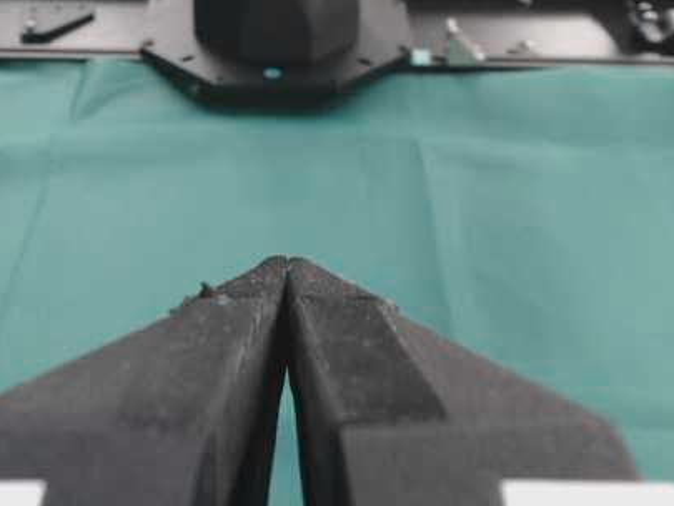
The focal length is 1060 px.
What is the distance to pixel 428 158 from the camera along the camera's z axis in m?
0.644

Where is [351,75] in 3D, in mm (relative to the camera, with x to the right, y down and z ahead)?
(10, -117, 698)

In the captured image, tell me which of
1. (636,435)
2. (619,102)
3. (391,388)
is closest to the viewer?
(391,388)

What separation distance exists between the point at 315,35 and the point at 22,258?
25.7 cm

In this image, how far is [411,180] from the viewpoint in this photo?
627 millimetres

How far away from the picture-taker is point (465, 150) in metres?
0.654

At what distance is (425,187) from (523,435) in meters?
0.562

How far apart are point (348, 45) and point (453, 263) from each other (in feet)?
0.738

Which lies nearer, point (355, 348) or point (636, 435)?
point (355, 348)

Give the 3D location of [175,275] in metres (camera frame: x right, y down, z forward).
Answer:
(-0.084, 0.012, 0.549)

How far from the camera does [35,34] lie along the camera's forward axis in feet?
2.467

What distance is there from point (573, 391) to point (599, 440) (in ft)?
1.472

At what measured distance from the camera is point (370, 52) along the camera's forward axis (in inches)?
28.58

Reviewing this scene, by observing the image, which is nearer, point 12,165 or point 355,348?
point 355,348

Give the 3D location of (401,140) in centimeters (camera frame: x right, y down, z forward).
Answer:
(4.0, -7.0, 66.0)

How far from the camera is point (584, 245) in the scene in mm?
586

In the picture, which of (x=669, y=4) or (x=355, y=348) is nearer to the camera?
(x=355, y=348)

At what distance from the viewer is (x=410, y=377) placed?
2.98 inches

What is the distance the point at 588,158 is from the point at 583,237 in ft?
0.268

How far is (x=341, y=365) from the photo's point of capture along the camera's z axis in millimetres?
79

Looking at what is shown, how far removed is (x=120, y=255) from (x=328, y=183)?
133 millimetres

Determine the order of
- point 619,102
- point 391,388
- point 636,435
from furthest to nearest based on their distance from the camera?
point 619,102 > point 636,435 > point 391,388

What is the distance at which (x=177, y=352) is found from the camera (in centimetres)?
8.1
